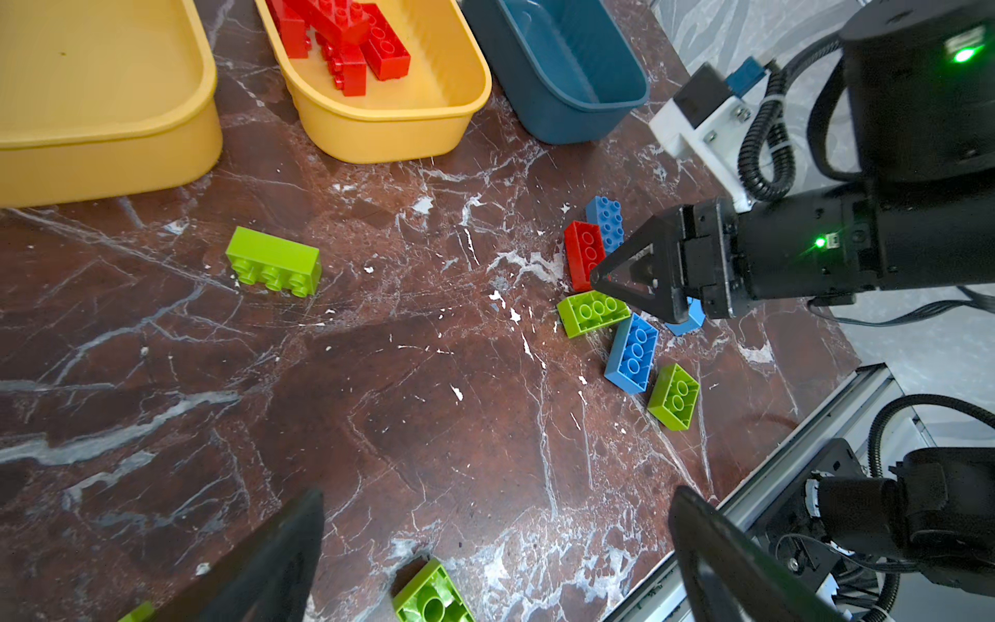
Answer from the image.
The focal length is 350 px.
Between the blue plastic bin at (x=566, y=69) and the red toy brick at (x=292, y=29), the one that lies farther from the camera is the blue plastic bin.
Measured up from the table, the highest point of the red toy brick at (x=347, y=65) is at 3.6 cm.
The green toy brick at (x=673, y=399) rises 2.4 cm from the table.
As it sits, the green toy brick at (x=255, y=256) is 3.2 cm tall.
